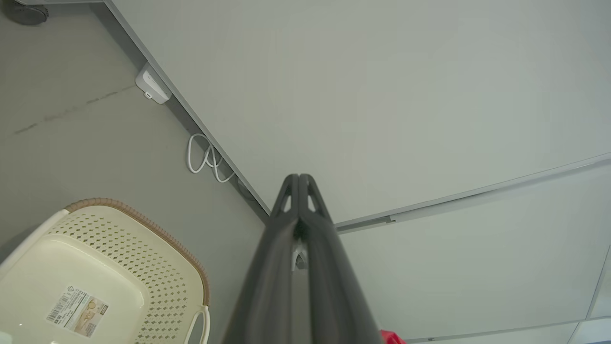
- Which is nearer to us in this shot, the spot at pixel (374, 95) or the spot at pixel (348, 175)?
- the spot at pixel (374, 95)
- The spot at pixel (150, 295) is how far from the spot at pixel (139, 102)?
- 47.4cm
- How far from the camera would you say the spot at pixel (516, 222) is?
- 81.0cm
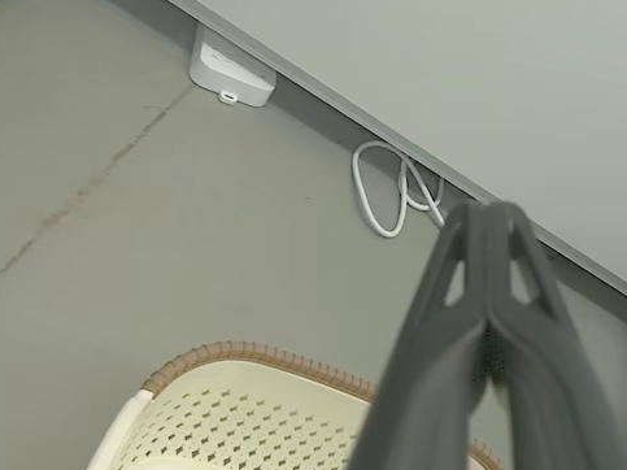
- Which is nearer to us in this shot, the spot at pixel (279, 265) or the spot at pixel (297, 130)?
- the spot at pixel (279, 265)
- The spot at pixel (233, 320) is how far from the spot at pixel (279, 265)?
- 8.0cm
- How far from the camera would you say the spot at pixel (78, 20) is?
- 74.9cm
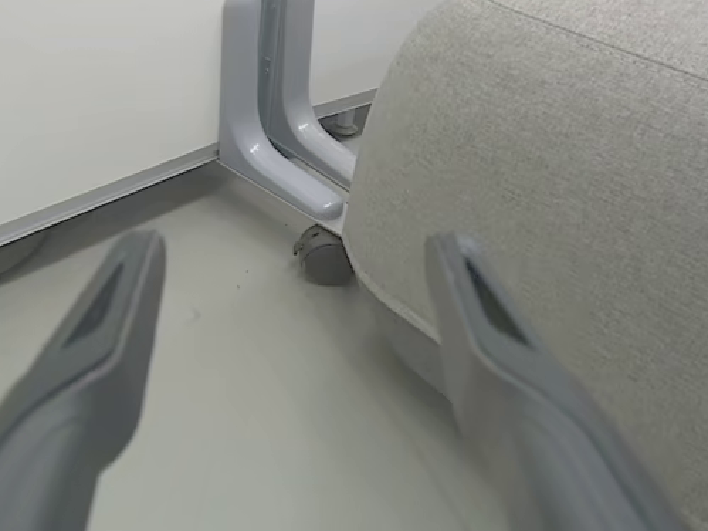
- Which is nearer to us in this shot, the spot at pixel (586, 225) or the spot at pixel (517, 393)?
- the spot at pixel (517, 393)
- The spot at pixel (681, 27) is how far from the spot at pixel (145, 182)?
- 48.1cm
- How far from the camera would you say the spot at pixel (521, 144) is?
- 37.4cm
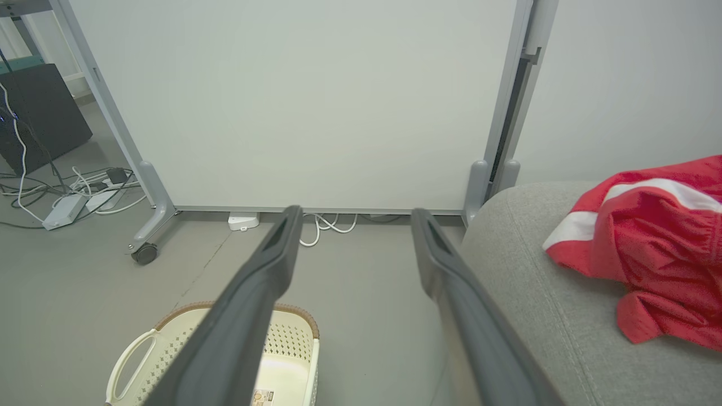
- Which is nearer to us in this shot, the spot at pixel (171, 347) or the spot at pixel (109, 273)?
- the spot at pixel (171, 347)
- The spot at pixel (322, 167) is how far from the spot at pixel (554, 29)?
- 58.2cm
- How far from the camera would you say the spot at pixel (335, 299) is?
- 66.0cm
